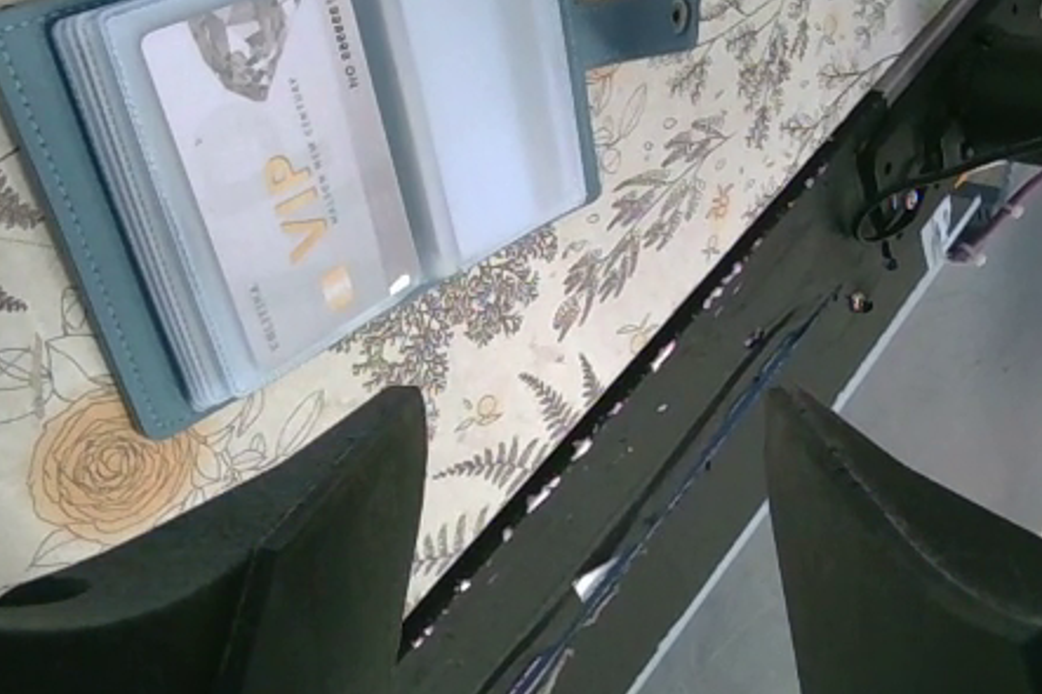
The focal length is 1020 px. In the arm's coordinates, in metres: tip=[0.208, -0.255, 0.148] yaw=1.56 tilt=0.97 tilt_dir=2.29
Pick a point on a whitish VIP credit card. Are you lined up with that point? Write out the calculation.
Whitish VIP credit card: pixel (283, 175)
Going straight down, the gripper lands at: (199, 242)
Error right in the picture ≈ 0.023 m
Error up in the picture ≈ 0.012 m
Picture right, in the arm's axes = (cos(yaw), sin(yaw)) = (cos(1.56), sin(1.56)) = (0.011, 1.000)
Picture up, in the arm's axes = (-sin(yaw), cos(yaw)) = (-1.000, 0.011)
Move = error right × picture right + error up × picture up = 0.023 × (0.011, 1.000) + 0.012 × (-1.000, 0.011) = (-0.012, 0.023) m
New position = tip + move = (0.208, -0.255) + (-0.012, 0.023) = (0.196, -0.232) m
Length of the move = √((-0.012)² + 0.023²) = 0.026 m
Lined up (within 0.02 m)? 0.026 ≥ 0.02, so no
